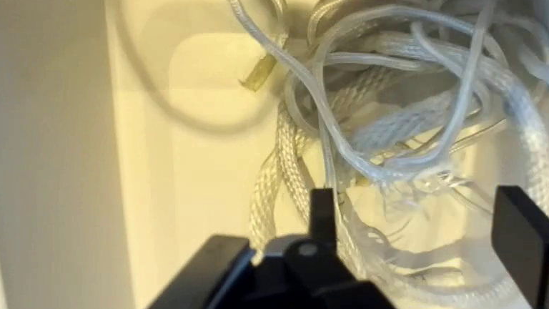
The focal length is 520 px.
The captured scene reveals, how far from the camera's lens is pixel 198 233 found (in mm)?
405

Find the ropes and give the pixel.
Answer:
(404, 119)

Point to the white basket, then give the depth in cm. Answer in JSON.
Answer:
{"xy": [50, 121], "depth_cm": 29.5}

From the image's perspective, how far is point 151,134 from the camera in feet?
1.239

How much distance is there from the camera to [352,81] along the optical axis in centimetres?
32.8

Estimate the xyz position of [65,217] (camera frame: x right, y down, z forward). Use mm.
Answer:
(-120, 37, 318)

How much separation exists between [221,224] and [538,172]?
0.226 metres

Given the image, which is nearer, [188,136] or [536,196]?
[536,196]

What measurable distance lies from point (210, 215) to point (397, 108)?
0.161 m

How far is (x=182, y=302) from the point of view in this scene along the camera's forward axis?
106 millimetres

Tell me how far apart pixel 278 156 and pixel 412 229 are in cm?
11.5

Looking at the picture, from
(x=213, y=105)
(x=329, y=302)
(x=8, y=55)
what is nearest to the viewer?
(x=329, y=302)

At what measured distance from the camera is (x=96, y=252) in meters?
0.362

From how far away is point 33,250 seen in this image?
287 mm

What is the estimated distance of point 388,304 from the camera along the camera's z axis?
0.094 meters

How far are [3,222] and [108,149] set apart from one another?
116 millimetres

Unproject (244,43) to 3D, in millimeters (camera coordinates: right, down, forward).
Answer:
(-19, -73, 350)

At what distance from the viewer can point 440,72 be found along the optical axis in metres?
0.325

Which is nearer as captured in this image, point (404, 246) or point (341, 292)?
point (341, 292)
